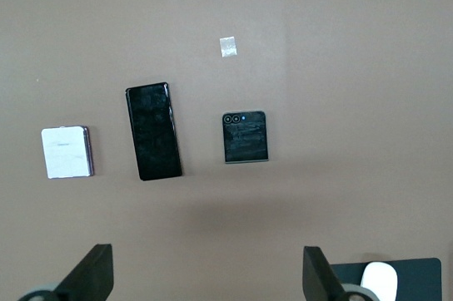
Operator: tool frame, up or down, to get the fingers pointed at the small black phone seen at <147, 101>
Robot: Up.
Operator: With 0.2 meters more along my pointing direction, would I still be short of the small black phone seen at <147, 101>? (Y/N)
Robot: Y.
